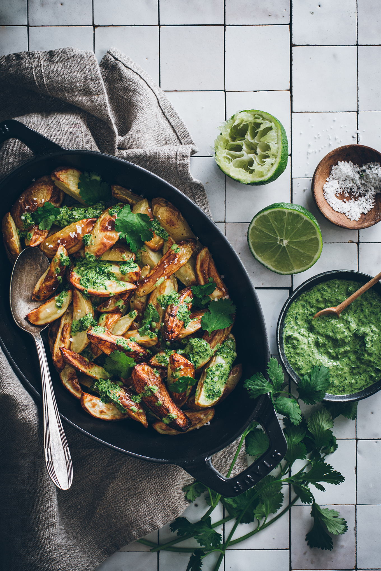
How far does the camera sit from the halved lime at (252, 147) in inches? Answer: 15.4
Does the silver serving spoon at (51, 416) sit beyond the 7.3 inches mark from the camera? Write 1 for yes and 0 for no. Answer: 1
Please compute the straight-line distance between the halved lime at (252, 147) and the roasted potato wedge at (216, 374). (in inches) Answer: 7.6
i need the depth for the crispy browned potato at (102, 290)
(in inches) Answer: 13.8
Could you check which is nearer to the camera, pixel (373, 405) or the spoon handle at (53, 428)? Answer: spoon handle at (53, 428)
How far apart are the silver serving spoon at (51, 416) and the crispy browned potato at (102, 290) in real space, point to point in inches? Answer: 4.0
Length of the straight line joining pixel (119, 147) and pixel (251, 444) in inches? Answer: 10.8
